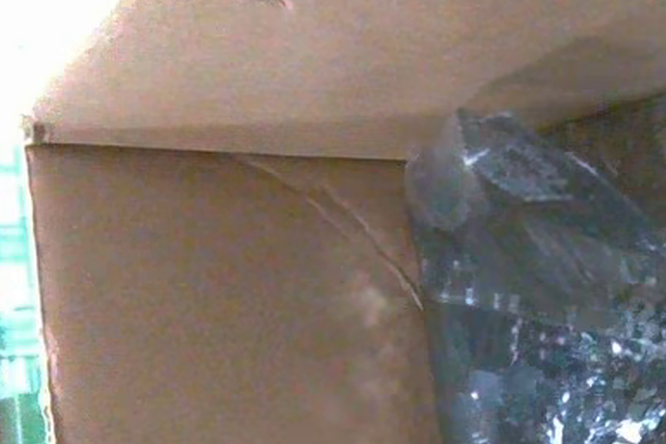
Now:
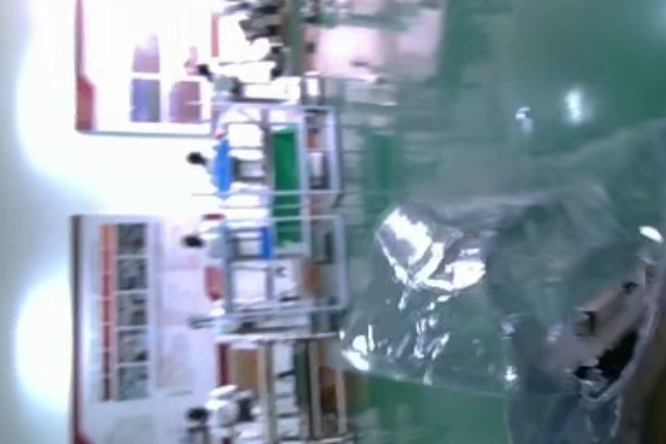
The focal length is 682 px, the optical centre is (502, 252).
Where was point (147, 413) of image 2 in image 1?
out of view
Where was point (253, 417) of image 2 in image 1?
out of view
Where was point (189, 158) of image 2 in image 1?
out of view
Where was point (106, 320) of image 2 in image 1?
out of view
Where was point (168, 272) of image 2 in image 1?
out of view
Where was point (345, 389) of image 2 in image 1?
out of view
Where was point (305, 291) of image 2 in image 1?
out of view
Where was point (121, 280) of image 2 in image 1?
out of view
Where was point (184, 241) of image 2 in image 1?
out of view
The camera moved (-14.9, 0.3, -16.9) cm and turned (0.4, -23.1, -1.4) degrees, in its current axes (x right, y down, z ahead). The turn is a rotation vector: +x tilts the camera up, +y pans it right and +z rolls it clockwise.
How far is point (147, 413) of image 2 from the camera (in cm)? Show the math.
In image 1: out of view, so can't triangulate
Estimated depth: about 618.1 cm
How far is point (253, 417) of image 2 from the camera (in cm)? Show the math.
In image 1: out of view, so can't triangulate
Estimated depth: about 612.3 cm
